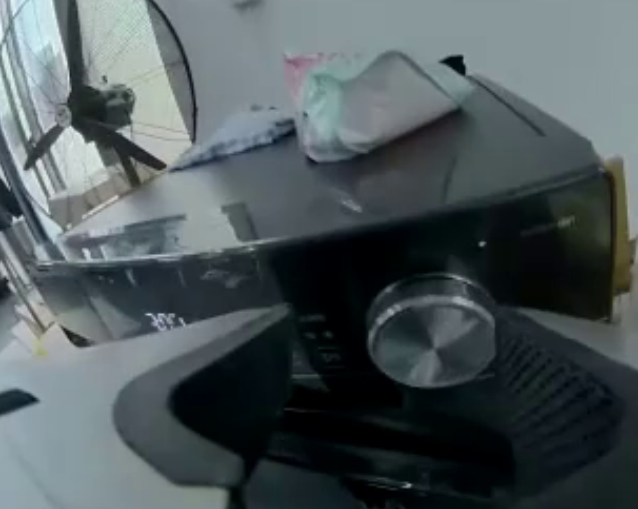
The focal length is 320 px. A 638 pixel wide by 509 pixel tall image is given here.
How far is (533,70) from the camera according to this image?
0.78 m

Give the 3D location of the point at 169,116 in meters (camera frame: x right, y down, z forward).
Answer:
(-0.642, -0.532, 1.216)

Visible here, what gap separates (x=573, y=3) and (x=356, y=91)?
1.07 metres

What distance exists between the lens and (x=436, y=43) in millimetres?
824

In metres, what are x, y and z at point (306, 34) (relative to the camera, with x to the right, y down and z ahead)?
(-0.072, -0.739, 0.926)

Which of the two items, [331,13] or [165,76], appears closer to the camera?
[331,13]

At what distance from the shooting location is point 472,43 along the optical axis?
0.79m

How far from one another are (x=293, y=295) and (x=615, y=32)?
1.30 m

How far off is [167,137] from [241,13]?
1.974 feet

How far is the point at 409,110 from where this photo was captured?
0.848ft

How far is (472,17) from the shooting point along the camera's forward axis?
738 mm

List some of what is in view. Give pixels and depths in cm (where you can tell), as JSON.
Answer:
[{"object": "round silver dial", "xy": [432, 329]}, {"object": "cloth", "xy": [375, 99], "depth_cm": 24.0}]

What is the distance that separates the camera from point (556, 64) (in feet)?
2.42

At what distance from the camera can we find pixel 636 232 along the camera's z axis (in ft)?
3.22

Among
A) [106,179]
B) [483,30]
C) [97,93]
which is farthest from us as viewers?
[106,179]

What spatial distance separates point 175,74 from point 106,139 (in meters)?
0.37

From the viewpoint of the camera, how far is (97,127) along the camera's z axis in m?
0.94

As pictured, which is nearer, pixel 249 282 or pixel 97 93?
pixel 249 282
